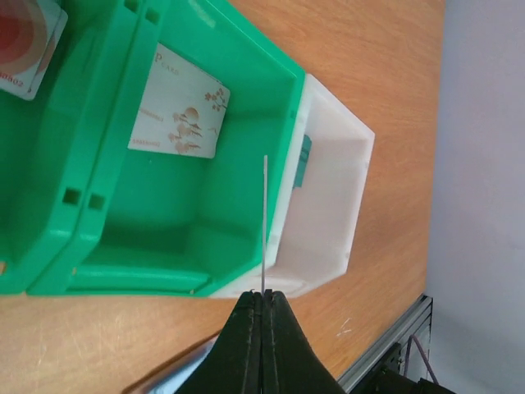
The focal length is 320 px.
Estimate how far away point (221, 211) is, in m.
0.245
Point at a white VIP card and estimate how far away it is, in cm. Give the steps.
Position in the image: (184, 102)
Endpoints: (170, 152), (195, 66)
Size in pixels = √((195 - 170)² + (152 - 66)²) = 90 px
Real size ≈ 6.7 cm
Depth = focal length · real size / size in pixels = 320 · 6.7 / 90 = 23.8 cm
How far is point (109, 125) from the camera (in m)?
0.138
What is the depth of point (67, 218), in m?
0.131
